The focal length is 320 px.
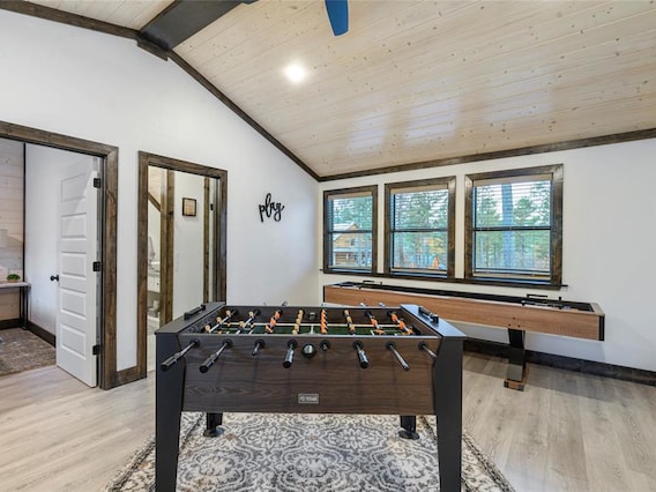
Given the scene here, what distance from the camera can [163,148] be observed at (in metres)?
3.07

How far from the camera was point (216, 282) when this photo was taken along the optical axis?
3.63 m

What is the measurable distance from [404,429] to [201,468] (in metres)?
1.27

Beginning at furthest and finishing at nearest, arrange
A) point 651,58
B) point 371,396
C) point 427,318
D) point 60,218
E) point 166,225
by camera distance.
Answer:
point 166,225 → point 60,218 → point 651,58 → point 427,318 → point 371,396

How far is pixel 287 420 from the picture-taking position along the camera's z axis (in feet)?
7.41

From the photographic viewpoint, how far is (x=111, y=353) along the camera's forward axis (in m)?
2.70

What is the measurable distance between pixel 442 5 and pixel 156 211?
13.3 feet

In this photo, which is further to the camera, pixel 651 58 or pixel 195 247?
pixel 195 247

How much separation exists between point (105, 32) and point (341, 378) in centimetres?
335

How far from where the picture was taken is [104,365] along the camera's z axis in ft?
8.78

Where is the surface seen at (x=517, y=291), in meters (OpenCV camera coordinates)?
(2.08, 0.50, 3.59)

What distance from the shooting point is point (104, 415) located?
2296 millimetres

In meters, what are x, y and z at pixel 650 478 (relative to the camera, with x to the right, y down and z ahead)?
(1.76, 1.27, 1.81)

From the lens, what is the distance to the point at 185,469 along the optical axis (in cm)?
174

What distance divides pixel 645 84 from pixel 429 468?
10.6 feet

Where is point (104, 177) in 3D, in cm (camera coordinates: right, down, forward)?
(-192, -59, 269)

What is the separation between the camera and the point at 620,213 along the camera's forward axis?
3152 mm

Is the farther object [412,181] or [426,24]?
[412,181]

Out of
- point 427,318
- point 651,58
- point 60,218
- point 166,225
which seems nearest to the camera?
point 427,318

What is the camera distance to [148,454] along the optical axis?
1.85 metres

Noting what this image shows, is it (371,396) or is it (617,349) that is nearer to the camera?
(371,396)

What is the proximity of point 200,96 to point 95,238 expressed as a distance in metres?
1.81

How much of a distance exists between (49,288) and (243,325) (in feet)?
12.8
